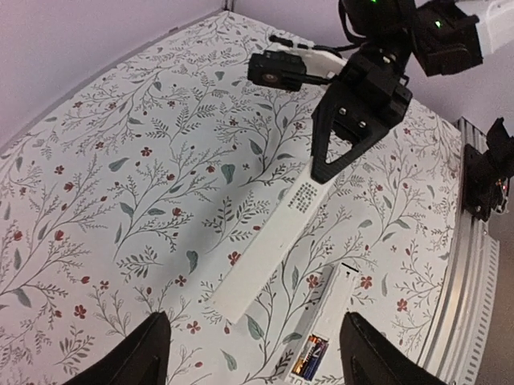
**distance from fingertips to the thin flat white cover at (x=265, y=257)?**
Roughly 0.114 meters.

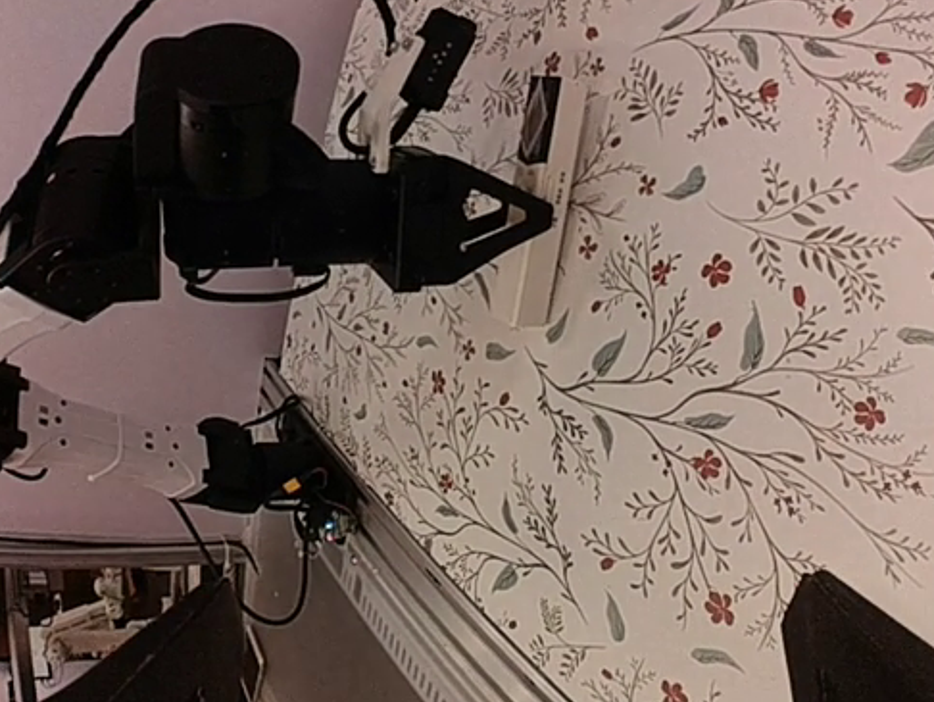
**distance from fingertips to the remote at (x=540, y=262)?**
Roughly 0.318 meters.

